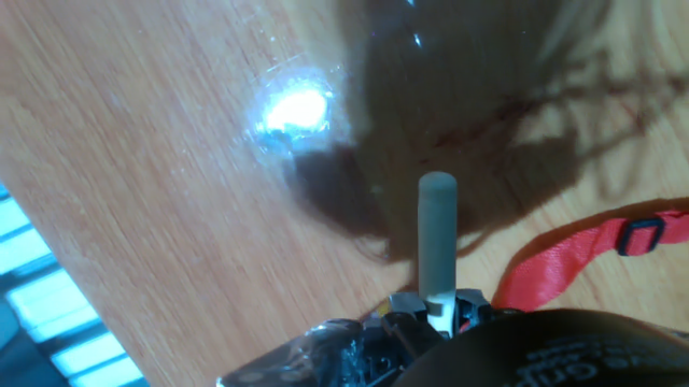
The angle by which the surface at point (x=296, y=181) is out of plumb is 90 degrees.
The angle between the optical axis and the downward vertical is 19 degrees.
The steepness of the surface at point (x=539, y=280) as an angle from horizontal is 21 degrees.
